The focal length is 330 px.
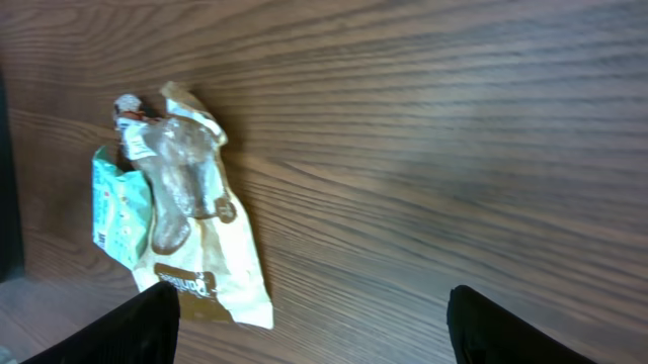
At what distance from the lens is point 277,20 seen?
9.70 inches

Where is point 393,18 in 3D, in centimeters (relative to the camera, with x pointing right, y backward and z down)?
(4.6, -20.9, -10.3)

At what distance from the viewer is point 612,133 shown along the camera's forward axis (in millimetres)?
167

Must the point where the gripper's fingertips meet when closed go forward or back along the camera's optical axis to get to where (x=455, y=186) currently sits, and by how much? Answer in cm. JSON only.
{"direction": "forward", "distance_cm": 10.9}

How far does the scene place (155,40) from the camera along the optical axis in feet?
1.011

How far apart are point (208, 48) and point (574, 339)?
1.081 feet

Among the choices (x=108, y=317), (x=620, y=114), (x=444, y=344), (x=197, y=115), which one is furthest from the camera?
(x=197, y=115)

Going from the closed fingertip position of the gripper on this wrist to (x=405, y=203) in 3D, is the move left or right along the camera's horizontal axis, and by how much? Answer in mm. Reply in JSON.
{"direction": "right", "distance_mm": 56}

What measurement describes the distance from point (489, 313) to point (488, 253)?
143 millimetres

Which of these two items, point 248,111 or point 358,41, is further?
point 248,111

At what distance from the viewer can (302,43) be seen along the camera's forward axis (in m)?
0.240

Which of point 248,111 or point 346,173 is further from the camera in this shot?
point 248,111

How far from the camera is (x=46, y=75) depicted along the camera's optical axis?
0.402m

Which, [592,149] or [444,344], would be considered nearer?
[592,149]

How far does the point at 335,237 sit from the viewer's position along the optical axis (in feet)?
0.808

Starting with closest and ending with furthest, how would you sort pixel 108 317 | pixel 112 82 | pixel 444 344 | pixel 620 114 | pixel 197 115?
pixel 108 317 → pixel 620 114 → pixel 444 344 → pixel 197 115 → pixel 112 82

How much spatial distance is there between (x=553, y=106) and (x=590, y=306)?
0.112m

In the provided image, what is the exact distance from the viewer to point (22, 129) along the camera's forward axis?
0.446 m

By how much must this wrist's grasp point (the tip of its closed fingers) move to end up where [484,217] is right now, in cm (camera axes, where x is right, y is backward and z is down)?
(9.9, -10.4, -1.2)

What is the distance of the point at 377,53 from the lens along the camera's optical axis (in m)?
0.216

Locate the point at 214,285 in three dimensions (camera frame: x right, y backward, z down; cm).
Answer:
(-9.1, -27.8, 9.0)

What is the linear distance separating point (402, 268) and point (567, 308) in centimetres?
9.4

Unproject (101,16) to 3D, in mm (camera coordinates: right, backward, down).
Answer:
(-229, -340, -171)

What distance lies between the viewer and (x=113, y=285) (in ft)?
1.291

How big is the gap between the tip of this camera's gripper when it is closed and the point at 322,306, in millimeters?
178

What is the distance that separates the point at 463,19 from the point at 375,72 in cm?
5.9

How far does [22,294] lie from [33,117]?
29.4 centimetres
